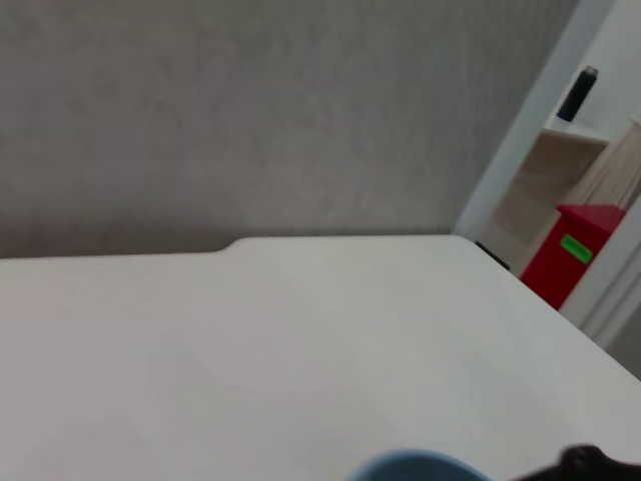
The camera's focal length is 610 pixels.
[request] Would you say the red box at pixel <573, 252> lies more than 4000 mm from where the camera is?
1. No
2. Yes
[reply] 1
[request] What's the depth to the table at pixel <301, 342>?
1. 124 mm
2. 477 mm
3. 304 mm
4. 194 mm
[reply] 2
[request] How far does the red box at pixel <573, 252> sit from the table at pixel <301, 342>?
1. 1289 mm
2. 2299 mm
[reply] 1
